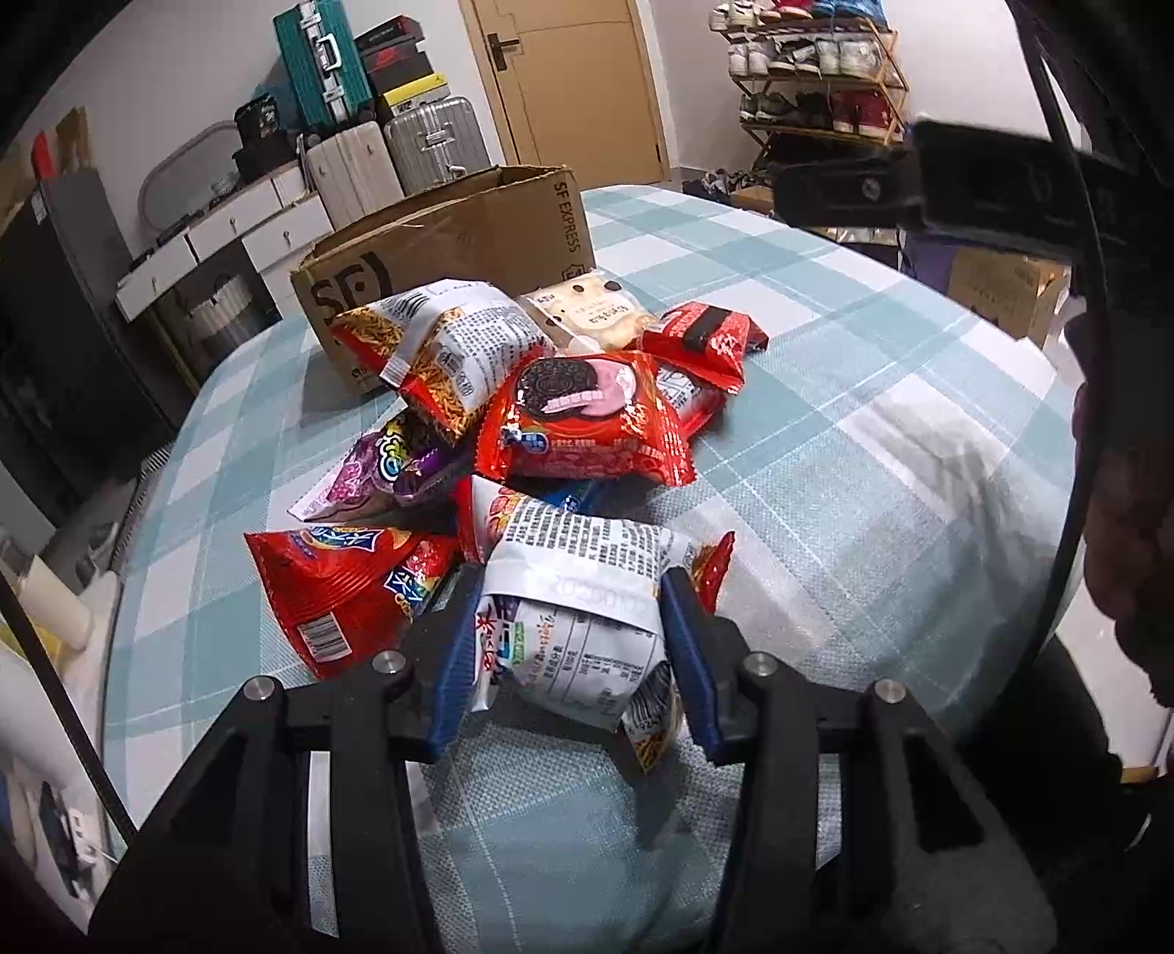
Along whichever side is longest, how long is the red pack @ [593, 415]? 3.0 inches.
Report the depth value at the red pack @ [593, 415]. 6.5 inches.
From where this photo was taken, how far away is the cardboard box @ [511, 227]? 12.4 inches.
